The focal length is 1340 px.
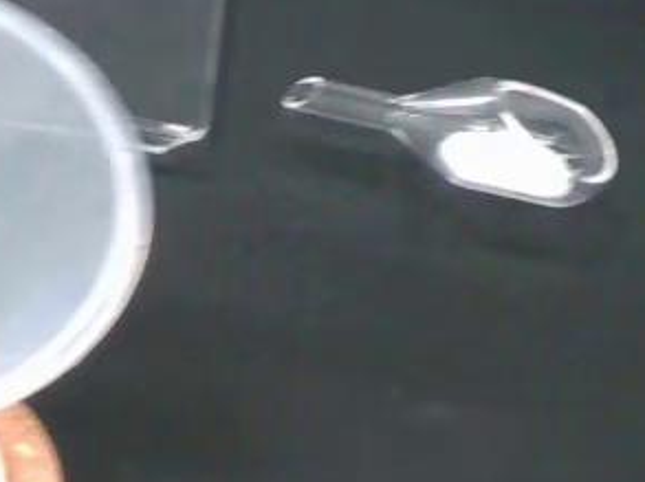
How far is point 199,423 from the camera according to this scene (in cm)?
39.5

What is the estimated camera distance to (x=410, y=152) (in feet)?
1.571

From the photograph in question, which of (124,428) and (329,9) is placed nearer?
(124,428)

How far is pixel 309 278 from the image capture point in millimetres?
436

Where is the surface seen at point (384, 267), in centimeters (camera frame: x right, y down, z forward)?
(2.0, 0.9, 44.6)

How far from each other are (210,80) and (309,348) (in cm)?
11.2

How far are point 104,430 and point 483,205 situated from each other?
0.528 ft

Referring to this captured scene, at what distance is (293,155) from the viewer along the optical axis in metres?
0.466

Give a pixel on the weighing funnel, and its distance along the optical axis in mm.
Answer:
[467, 137], 483 mm

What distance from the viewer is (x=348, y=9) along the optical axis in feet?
1.688

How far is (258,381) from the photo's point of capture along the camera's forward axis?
40.8 cm

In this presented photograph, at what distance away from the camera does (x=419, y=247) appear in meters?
0.454

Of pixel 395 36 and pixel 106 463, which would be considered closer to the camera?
pixel 106 463

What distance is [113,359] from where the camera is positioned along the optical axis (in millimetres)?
401

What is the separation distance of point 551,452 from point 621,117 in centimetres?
15.0

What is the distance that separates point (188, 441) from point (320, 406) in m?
0.043

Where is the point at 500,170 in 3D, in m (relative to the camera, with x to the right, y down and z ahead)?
(0.061, -0.024, 0.478)
